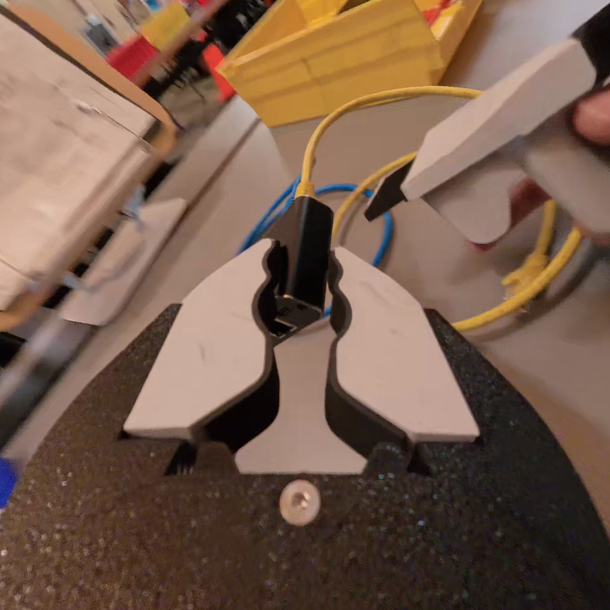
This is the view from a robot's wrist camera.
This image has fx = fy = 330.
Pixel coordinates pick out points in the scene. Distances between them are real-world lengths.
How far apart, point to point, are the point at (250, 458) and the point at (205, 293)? 16.8 cm
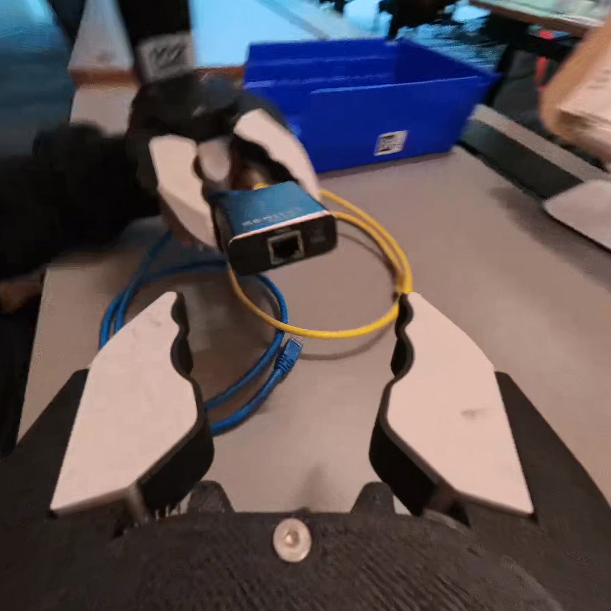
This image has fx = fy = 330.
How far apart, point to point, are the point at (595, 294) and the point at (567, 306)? 4.4 cm
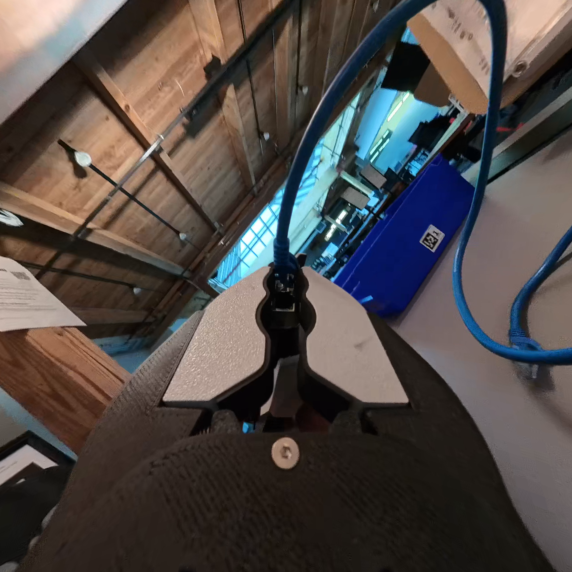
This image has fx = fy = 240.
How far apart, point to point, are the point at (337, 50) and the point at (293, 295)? 685.9 cm
